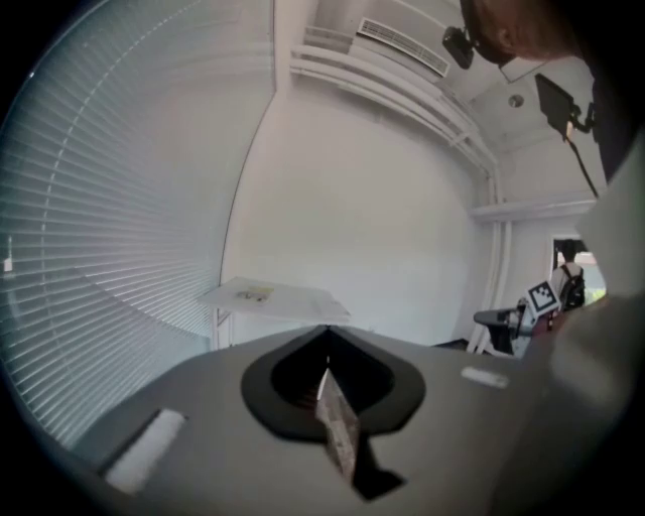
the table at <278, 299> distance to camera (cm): 85.8
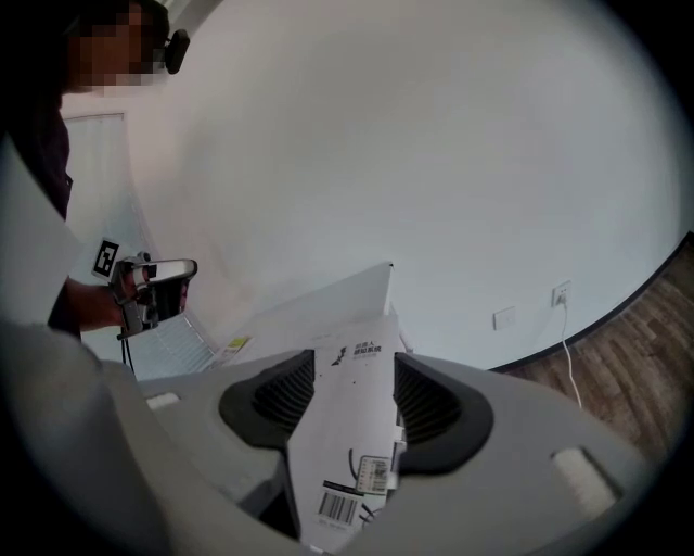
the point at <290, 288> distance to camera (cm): 62.5
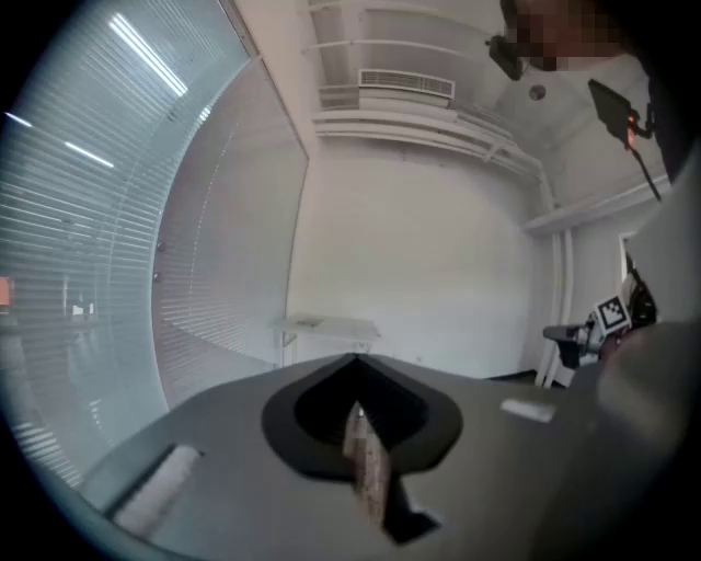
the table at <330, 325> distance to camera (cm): 125.3
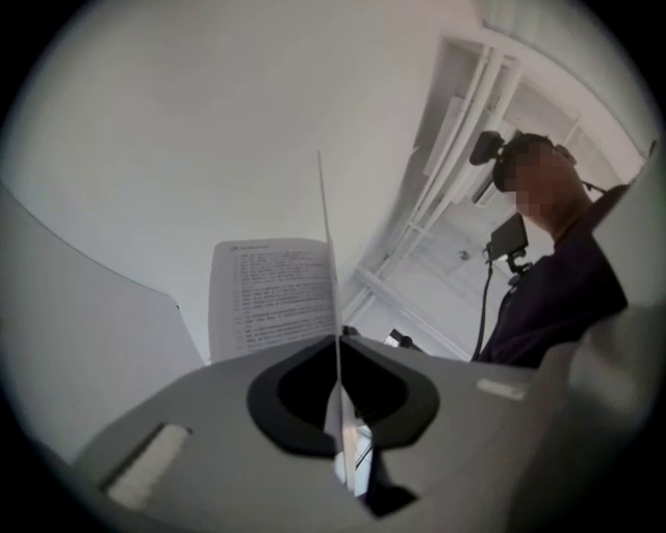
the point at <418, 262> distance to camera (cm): 241.7
